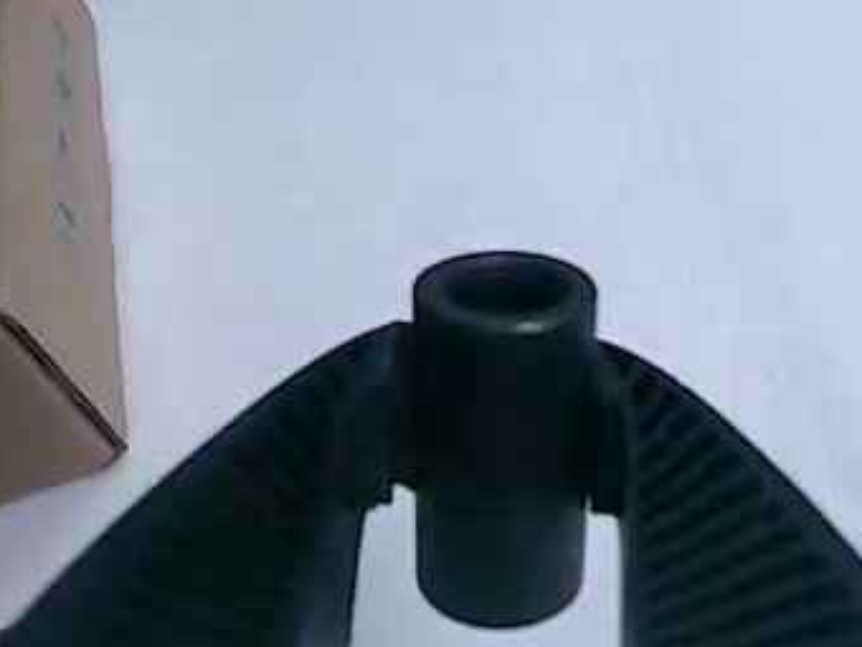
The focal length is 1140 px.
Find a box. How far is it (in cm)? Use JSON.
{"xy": [24, 138], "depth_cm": 22.3}
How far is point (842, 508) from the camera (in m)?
0.195
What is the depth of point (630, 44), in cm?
27.3
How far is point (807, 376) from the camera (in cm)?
21.1
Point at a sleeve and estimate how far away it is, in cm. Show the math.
Location: (505, 470)
Endpoints: (503, 628), (516, 253)
Size in the image = sqrt((516 - 503)^2 + (628 - 253)^2) = 375 px
Actual size ≈ 4.2 cm
Depth = focal length * actual size / size in the image = 1140 * 4.2 / 375 = 12.8 cm
